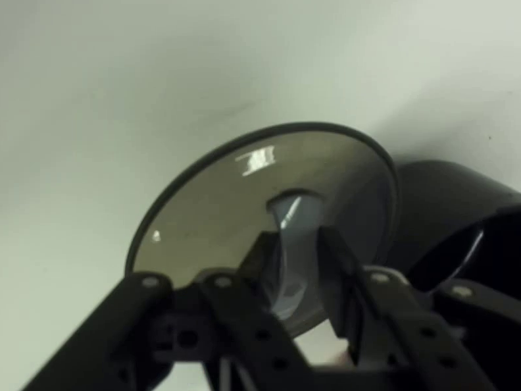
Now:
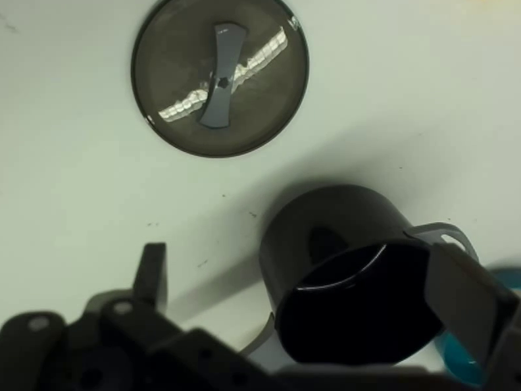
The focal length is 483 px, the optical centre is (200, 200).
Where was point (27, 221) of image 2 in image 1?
[36, 239]
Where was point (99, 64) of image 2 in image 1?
[116, 28]
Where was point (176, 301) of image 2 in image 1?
hidden
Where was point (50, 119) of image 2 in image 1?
[60, 103]
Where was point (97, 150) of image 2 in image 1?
[118, 140]
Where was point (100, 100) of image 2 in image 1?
[119, 74]
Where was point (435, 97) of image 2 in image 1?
out of view
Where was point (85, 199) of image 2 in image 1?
[106, 204]
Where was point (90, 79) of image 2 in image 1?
[106, 47]
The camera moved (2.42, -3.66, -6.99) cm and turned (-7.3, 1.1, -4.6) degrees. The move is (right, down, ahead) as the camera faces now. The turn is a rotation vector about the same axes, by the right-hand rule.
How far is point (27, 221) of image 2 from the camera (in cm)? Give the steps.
Same point in image 1: (36, 239)
Lens distortion: small
Corrected for the turn = (36, 239) rotated by (7.3, -1.1, 4.6) degrees = (26, 164)
Shift in y = 164 - 221 = -57 px
Pixels from centre = 164 - 200 = -36 px
Depth = (focal length * move down - pixels from centre * move ahead) / shift = (483 * (-3.66) - (-36) * (-6.99)) / (-57) = (-1767.78 - 251.64) / (-57) = -2019.42 / (-57) = 35.4 cm
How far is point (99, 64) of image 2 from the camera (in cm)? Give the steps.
Same point in image 1: (116, 28)
Lens distortion: small
Corrected for the turn = (116, 28) rotated by (7.3, -1.1, 4.6) degrees = (119, -53)
Shift in y = -53 - 64 = -117 px
Pixels from centre = -53 - 200 = -253 px
Depth = (focal length * move down - pixels from centre * move ahead) / shift = (483 * (-3.66) - (-253) * (-6.99)) / (-117) = (-1767.78 - 1768.47) / (-117) = -3536.25 / (-117) = 30.2 cm
